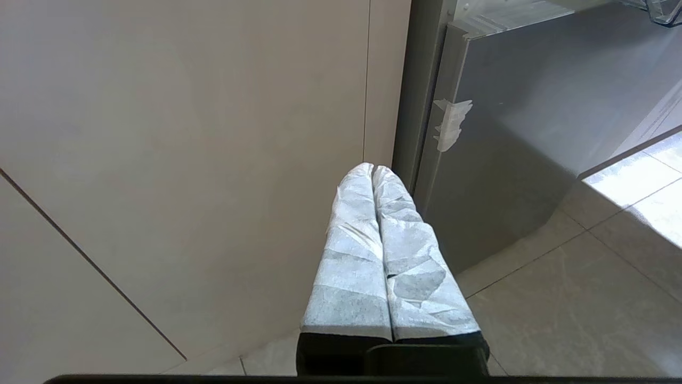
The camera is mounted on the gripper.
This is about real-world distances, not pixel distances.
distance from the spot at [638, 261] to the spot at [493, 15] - 1145 mm.
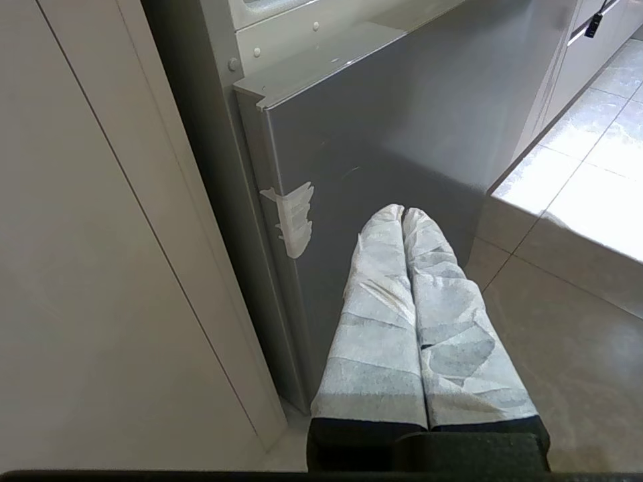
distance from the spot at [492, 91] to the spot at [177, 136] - 592 mm.
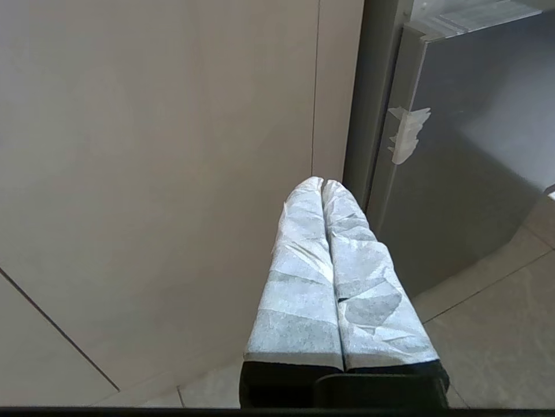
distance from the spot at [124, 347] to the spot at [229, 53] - 594 mm.
